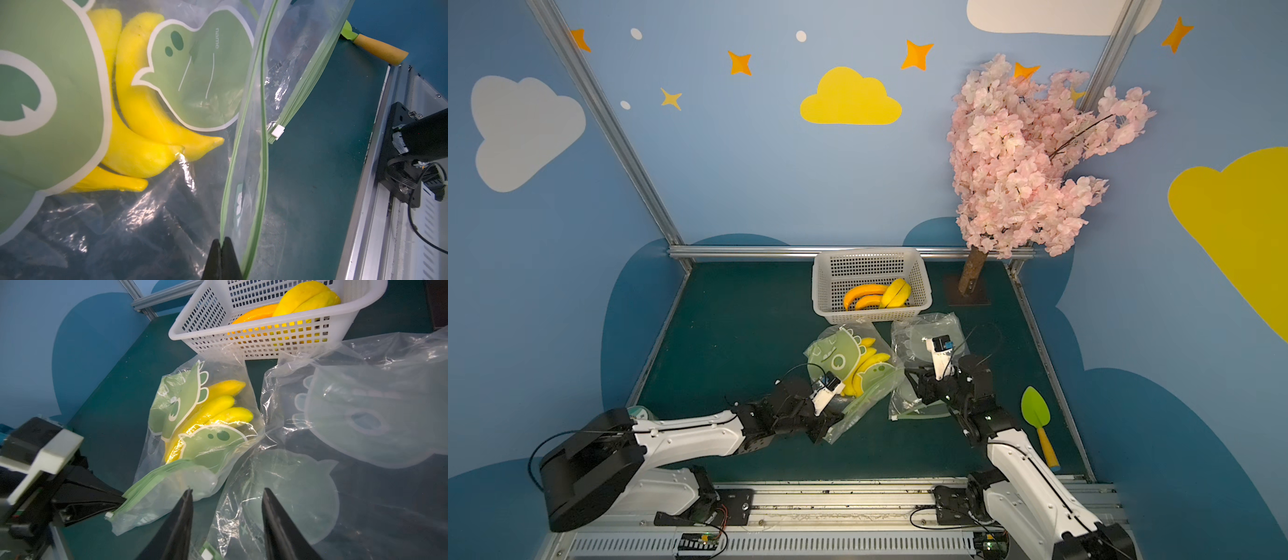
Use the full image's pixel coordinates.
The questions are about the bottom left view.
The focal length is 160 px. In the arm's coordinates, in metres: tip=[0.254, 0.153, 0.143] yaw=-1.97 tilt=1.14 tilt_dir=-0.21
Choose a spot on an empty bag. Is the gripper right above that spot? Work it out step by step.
Empty bag: at (363, 416)
Going straight down, the gripper lands at: (264, 522)
Offset right in the image ≈ 0.150 m
Offset up in the image ≈ 0.111 m
Image right, in the arm's axes = (cos(yaw), sin(yaw)) = (cos(-1.97), sin(-1.97)) = (-0.389, -0.921)
Image up, in the arm's axes = (-sin(yaw), cos(yaw)) = (0.921, -0.389)
Move = offset right × image right + offset up × image up = 0.150 × (-0.389, -0.921) + 0.111 × (0.921, -0.389) = (0.044, -0.181) m
Goal = tip + move = (0.254, 0.153) + (0.044, -0.181) = (0.298, -0.028) m
Distance to move = √(0.044² + (-0.181)²) = 0.186 m
Lined up (within 0.02 m)? 0.186 ≥ 0.02, so no
